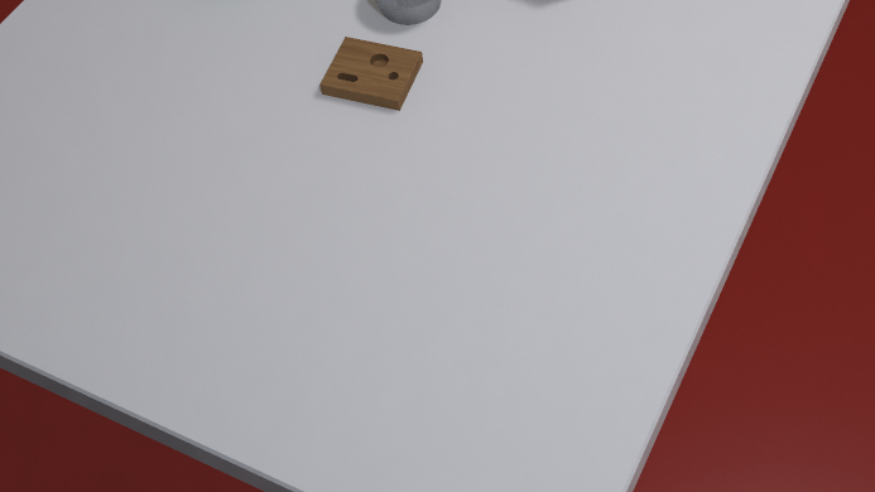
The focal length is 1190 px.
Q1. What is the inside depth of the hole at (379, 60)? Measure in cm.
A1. 0.7

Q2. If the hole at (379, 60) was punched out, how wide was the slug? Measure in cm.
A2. 1.4

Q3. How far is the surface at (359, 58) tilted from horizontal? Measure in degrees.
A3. 0

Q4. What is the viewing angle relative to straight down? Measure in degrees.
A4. 35

